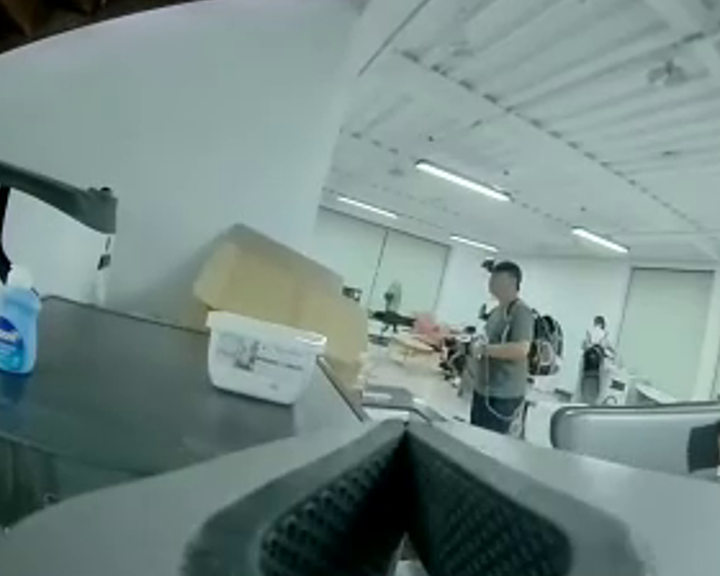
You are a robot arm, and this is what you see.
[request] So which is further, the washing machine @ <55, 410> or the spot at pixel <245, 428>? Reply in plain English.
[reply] Farther: the spot at pixel <245, 428>
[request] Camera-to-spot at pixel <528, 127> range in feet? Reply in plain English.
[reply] Roughly 8.9 feet.
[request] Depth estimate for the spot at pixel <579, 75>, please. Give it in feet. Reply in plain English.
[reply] 6.4 feet or so.
